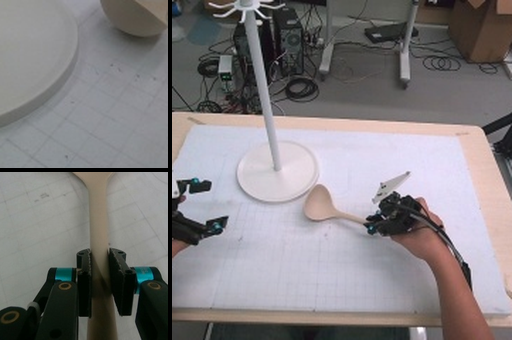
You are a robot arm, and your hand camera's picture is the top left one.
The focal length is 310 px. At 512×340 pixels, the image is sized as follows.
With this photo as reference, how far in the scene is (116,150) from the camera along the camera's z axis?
0.727 feet

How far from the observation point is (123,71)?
274 mm

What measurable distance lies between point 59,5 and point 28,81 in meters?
0.11

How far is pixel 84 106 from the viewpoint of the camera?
0.25 meters

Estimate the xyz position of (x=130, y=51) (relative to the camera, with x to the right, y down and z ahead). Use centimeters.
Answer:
(4.4, -3.1, 29.2)

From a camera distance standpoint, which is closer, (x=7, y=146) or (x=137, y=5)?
(x=7, y=146)

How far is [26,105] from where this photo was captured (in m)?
0.23

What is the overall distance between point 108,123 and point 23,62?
0.09 metres

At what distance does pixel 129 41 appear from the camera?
30.1cm

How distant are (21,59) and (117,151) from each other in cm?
11.1

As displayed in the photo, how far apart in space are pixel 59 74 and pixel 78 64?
2.9cm

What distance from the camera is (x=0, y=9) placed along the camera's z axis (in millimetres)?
314

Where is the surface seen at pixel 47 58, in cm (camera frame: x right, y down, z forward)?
(-3.2, -2.2, 26.6)

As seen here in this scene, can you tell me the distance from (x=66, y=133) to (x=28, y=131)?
0.092 feet

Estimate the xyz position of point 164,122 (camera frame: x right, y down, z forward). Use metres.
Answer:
(0.061, 0.028, 0.239)

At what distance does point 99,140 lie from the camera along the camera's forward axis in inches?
8.90

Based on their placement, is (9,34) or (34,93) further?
(9,34)

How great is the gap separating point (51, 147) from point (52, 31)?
4.66 inches

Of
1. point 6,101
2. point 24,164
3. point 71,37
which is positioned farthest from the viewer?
point 71,37

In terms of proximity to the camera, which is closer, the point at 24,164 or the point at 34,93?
the point at 24,164

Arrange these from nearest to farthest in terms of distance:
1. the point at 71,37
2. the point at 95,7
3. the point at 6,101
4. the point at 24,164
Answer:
1. the point at 24,164
2. the point at 6,101
3. the point at 71,37
4. the point at 95,7

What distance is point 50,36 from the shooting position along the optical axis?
28.7 cm

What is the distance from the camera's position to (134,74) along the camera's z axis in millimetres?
272
